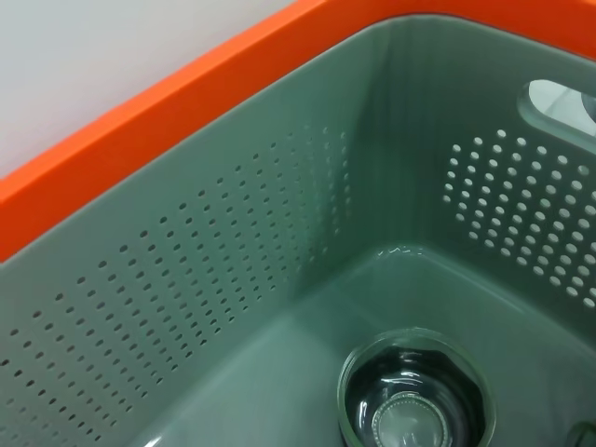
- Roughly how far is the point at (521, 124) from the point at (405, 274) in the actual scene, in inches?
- 5.4 inches
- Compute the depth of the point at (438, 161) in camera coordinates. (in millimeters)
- 309 millimeters
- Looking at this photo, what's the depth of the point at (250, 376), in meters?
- 0.338 meters
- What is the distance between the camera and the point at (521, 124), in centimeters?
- 25.4 centimeters
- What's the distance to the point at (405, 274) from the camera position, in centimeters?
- 36.5 centimeters
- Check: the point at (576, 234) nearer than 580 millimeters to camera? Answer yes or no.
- Yes
